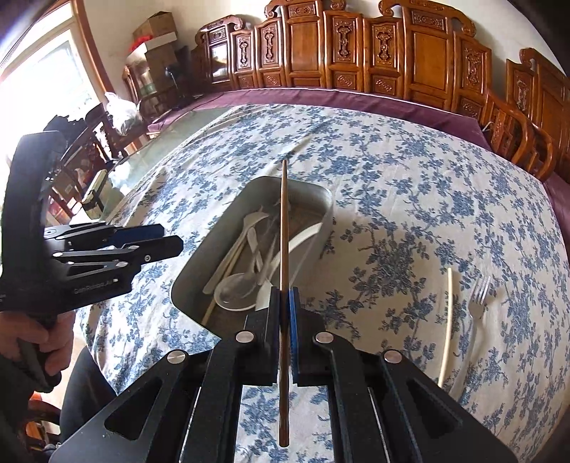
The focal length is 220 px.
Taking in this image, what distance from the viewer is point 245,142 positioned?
0.482 metres

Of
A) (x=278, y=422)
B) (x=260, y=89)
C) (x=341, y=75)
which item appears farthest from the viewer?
(x=260, y=89)

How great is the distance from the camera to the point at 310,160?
39.5 centimetres

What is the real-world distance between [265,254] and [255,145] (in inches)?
11.79

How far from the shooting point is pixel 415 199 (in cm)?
29.8

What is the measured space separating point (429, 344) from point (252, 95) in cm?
138.6

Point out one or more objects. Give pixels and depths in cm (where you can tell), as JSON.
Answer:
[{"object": "pale chopstick", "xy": [449, 320], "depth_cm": 18.5}, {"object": "metal fork", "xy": [477, 303]}]

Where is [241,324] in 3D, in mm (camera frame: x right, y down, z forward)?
(-49, 96, 234)

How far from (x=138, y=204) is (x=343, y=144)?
1.505ft

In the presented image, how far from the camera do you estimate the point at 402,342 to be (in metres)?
0.190

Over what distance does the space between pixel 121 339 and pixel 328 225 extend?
34.4cm

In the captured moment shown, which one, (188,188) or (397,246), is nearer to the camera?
(397,246)

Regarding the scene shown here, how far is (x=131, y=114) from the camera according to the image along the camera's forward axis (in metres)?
1.253

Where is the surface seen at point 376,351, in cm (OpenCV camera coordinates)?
(9.5, 11.5, 19.2)

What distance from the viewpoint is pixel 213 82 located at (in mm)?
1347

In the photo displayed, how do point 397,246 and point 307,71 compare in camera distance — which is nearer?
point 397,246

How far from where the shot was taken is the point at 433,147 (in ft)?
1.236

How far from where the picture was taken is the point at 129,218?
1.245 feet
